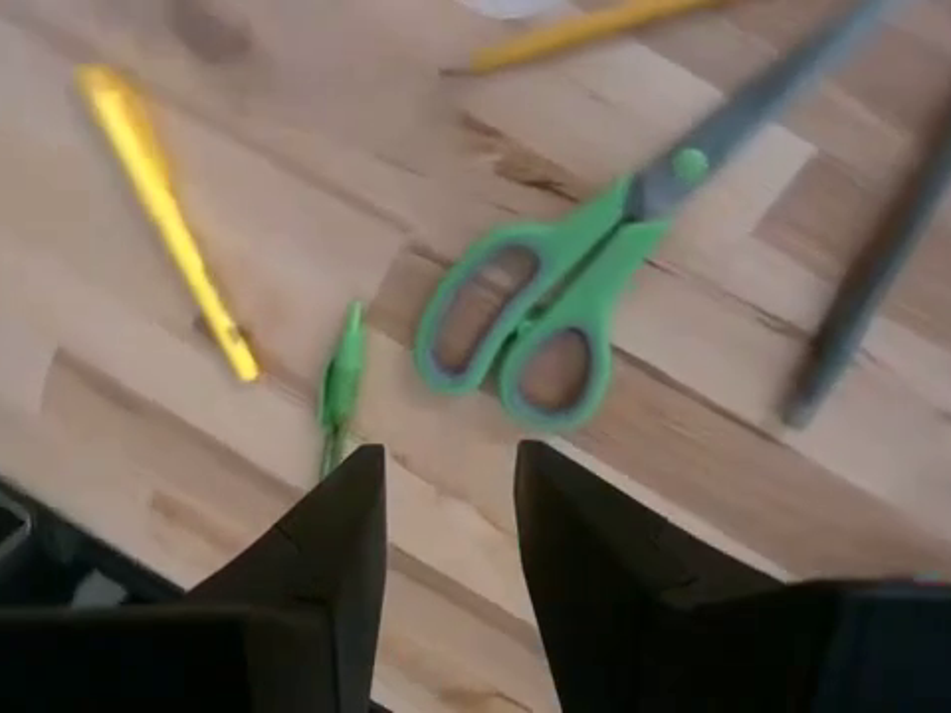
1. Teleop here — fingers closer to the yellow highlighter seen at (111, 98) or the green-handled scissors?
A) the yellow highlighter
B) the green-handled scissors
B)
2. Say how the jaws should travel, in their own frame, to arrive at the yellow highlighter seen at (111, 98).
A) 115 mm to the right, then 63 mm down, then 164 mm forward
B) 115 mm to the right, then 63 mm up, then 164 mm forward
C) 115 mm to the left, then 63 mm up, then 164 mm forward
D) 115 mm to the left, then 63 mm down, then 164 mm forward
C)
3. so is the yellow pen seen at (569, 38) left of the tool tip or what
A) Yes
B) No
B)
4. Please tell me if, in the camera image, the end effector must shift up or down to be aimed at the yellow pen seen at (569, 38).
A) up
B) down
A)
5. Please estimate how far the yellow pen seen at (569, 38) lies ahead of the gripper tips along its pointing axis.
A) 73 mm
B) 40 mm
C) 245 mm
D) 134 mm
D)
